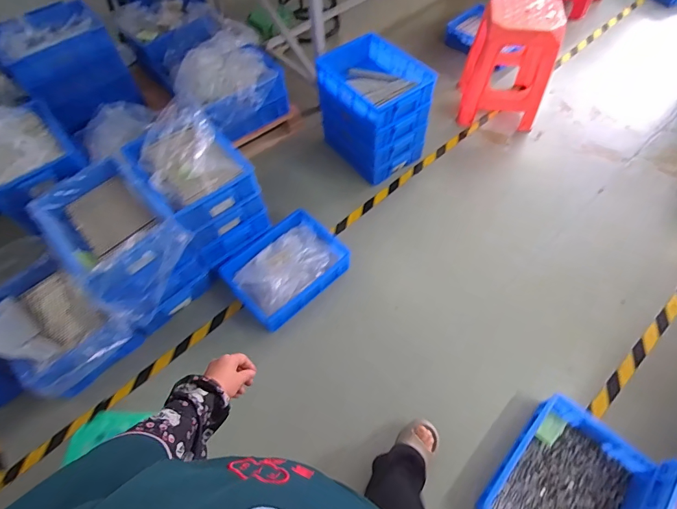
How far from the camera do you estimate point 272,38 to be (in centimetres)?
201.6

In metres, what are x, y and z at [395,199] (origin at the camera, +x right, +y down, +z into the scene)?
(0.247, -0.236, 1.633)

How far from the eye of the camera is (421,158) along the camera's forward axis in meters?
1.741

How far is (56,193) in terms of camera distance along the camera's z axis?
1.208 meters

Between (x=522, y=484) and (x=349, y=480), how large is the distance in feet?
1.599

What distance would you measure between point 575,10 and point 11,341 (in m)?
2.974

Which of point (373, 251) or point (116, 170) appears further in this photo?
point (373, 251)

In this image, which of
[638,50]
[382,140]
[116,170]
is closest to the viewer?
[116,170]

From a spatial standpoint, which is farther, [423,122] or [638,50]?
[638,50]

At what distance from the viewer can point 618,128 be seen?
1713 millimetres

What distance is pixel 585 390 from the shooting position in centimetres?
119.6

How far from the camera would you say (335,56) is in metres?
1.577

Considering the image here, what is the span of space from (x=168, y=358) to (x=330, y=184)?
1067mm

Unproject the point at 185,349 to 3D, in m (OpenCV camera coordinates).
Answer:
(-0.536, 0.333, 1.333)

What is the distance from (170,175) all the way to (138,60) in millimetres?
1021

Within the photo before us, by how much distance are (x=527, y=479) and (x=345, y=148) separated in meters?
1.368

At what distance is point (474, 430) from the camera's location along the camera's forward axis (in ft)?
3.846

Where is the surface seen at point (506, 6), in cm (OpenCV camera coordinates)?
(67.4, -99.1, 152.2)

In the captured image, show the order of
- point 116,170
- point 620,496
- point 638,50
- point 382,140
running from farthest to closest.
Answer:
point 638,50 > point 382,140 > point 116,170 > point 620,496

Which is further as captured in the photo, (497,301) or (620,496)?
(497,301)

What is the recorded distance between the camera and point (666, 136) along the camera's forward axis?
167.0 centimetres

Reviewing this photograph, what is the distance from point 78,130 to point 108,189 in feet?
1.571

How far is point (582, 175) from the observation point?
1642 mm
